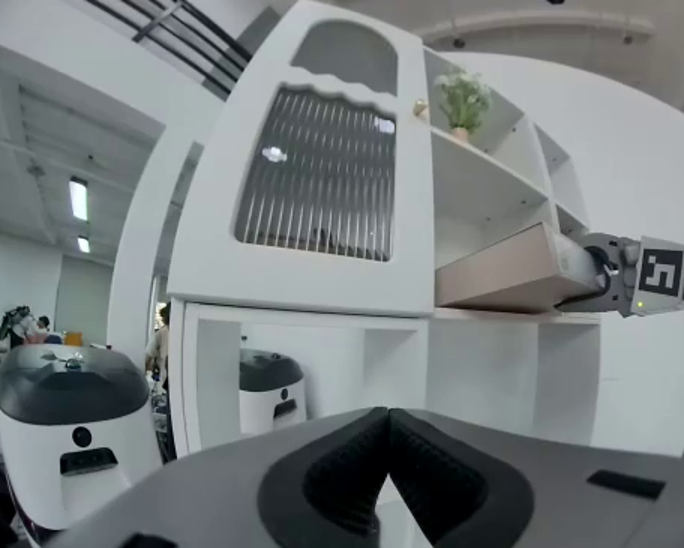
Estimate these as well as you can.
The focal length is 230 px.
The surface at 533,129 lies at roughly 19.1 in from the camera.
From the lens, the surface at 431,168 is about 12.0 in away.
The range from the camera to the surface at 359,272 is 10.0 in.
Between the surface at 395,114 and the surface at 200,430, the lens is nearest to the surface at 200,430.
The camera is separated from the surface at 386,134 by 12.2 in.
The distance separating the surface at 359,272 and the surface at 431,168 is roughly 7.7 in.
